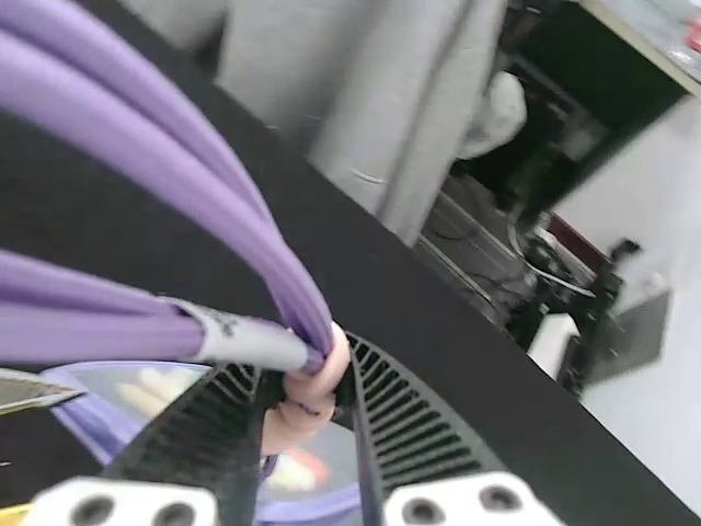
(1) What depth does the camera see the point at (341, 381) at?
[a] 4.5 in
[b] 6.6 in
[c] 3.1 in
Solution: [a] 4.5 in
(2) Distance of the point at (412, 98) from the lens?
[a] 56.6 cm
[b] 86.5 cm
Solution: [a] 56.6 cm
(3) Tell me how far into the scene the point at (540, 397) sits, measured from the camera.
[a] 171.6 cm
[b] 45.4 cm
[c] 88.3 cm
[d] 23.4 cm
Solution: [b] 45.4 cm
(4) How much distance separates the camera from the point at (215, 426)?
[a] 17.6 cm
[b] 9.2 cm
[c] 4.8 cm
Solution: [b] 9.2 cm
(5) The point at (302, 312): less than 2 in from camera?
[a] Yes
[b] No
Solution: [b] No
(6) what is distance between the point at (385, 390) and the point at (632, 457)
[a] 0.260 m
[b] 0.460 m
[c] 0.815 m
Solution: [b] 0.460 m
